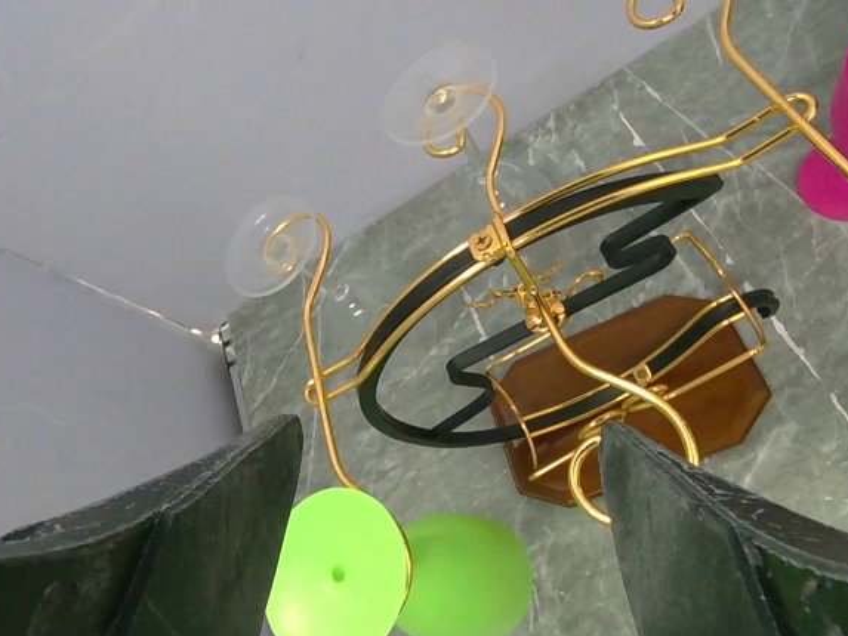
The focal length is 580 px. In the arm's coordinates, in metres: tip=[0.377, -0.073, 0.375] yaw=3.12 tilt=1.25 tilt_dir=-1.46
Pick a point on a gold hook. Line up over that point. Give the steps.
Gold hook: at (644, 22)
Spot straight below the gripper: (625, 530)
Offset right in the picture ~ 0.062 m
Offset up in the picture ~ 0.231 m
Picture right, in the arm's axes = (cos(yaw), sin(yaw)) = (cos(3.12), sin(3.12)) = (-1.000, 0.022)
Picture up, in the arm's axes = (-sin(yaw), cos(yaw)) = (-0.022, -1.000)
Move = offset right * picture right + offset up * picture up = 0.062 * (-1.000, 0.022) + 0.231 * (-0.022, -1.000) = (-0.067, -0.230) m
Target = tip + move = (0.377, -0.073) + (-0.067, -0.230) = (0.310, -0.303) m
Length of the move = sqrt((-0.067)**2 + (-0.230)**2) = 0.240 m
Lined up before the move (within 0.02 m)? 0.240 >= 0.02, so no
